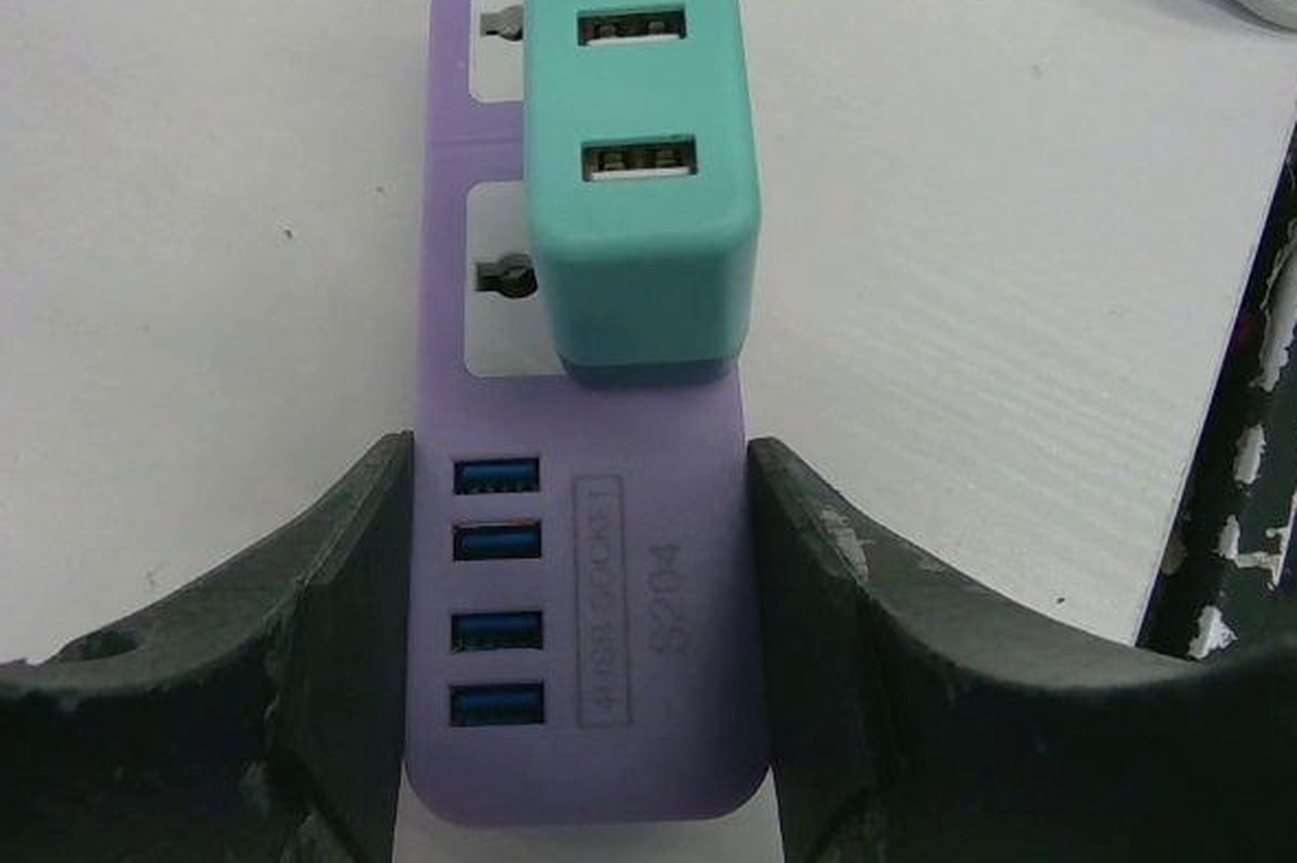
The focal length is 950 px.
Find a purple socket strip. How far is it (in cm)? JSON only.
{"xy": [640, 752], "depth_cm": 12.1}
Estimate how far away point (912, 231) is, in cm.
18.8
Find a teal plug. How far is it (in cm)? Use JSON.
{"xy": [640, 108], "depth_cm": 10.3}
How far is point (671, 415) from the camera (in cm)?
13.6
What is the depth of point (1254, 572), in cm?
15.7
